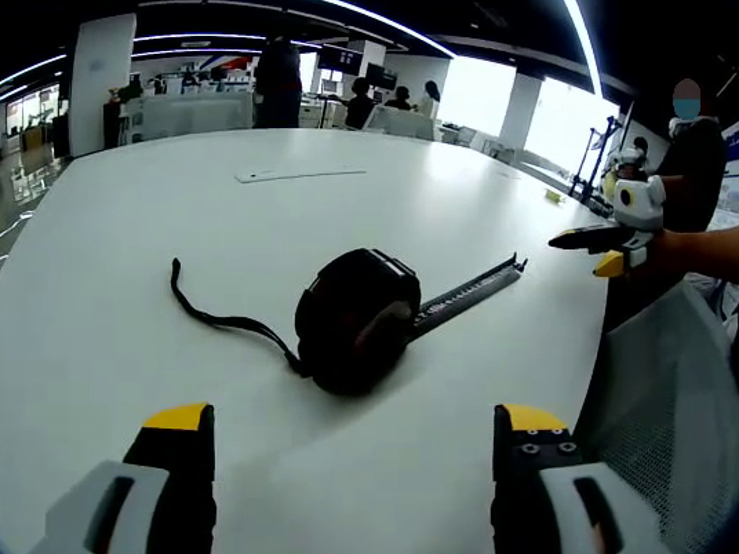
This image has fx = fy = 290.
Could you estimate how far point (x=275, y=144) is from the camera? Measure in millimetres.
770 mm
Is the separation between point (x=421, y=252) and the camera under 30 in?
Yep
